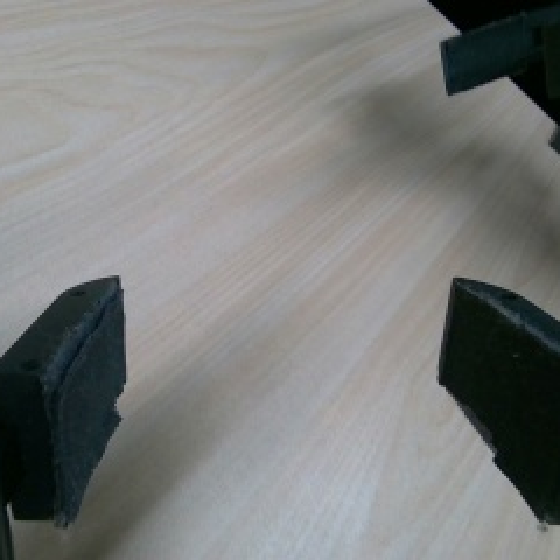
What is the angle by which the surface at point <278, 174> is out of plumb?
90°
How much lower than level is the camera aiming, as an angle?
48°
